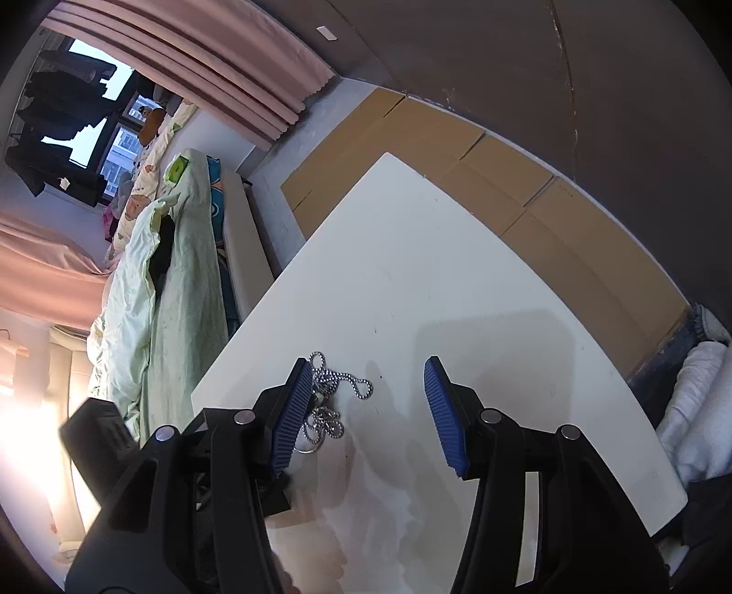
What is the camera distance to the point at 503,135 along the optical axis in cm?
64.7

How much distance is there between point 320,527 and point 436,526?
0.112m

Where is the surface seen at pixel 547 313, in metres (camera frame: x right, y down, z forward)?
(0.102, 0.012, 0.135)

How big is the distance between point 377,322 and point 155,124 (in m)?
2.356

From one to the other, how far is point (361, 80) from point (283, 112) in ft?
1.477

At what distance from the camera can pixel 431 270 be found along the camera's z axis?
0.189 m

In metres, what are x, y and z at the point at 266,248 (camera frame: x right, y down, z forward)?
(-0.424, -0.186, 1.122)

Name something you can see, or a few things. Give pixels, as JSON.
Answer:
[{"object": "chains", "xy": [327, 393]}]

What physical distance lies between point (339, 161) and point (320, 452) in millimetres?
1077

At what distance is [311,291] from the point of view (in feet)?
0.845

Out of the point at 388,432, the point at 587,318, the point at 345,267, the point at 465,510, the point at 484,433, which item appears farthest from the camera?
the point at 587,318

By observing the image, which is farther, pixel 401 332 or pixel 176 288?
pixel 176 288

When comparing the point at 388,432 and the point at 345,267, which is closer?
the point at 388,432

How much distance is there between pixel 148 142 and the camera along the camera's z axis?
143.6 centimetres

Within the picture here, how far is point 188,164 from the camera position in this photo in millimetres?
1009

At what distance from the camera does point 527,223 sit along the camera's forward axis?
0.568m

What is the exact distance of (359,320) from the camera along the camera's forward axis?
217mm

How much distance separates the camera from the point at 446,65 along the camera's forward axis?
1.758 ft
